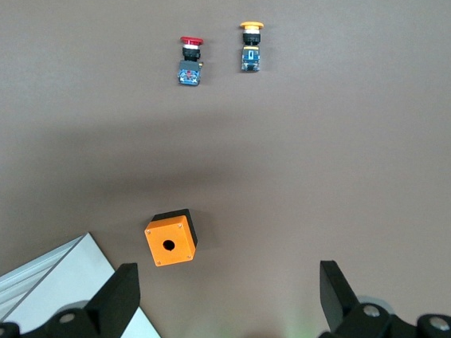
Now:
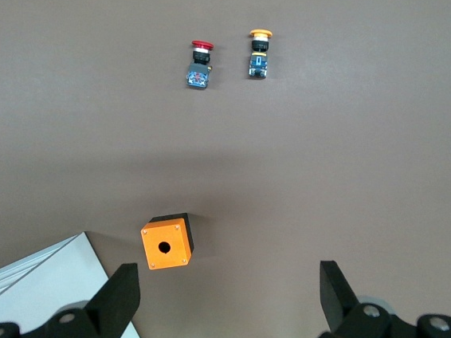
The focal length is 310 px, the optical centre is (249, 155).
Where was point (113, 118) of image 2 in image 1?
[106, 120]
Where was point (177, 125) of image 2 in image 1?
[172, 124]
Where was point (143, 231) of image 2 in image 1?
[146, 231]
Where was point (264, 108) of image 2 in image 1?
[258, 102]
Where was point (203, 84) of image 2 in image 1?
[195, 81]
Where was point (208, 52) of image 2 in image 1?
[198, 48]
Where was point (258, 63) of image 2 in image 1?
[250, 57]
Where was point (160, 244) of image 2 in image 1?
[164, 242]
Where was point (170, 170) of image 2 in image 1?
[169, 168]
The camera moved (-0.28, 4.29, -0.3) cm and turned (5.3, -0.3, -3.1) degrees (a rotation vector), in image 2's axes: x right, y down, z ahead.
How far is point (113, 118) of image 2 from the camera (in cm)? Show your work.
In image 1: (106, 120)
Lens distortion: small
Corrected for the turn = (106, 120) rotated by (-5.3, 0.3, 3.1) degrees = (110, 141)
Disparity in y = 141 - 118 = 23 px
Pixels from centre = 141 - 155 = -14 px
Depth = (focal length * move down - pixels from centre * move ahead) / disparity = (310 * 4.29 - (-14) * (-0.3)) / 23 = (1329.9 - 4.2) / 23 = 1325.7 / 23 = 57.6 cm
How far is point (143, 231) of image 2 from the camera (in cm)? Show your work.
In image 1: (146, 231)
Lens distortion: small
Corrected for the turn = (146, 231) rotated by (-5.3, 0.3, 3.1) degrees = (140, 256)
Disparity in y = 256 - 231 = 25 px
Pixels from centre = 256 - 155 = 101 px
Depth = (focal length * move down - pixels from centre * move ahead) / disparity = (310 * 4.29 - 101 * (-0.3)) / 25 = (1329.9 - (-30.3)) / 25 = 1360.2 / 25 = 54.4 cm
